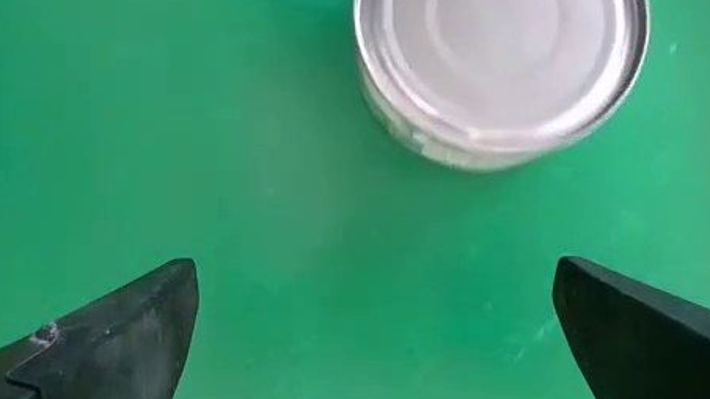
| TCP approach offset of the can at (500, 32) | 6 cm |
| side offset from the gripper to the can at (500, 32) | 4 cm right |
